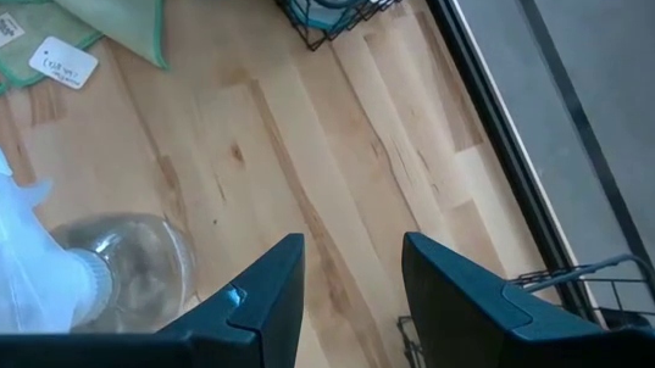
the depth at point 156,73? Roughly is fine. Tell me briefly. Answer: Estimated at 39 cm.
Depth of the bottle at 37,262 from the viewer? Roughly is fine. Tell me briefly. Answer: It's roughly 13 cm from the lens.
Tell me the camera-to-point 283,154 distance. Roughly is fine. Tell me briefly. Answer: About 40 cm.
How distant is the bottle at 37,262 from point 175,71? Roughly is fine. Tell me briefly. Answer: 30 cm
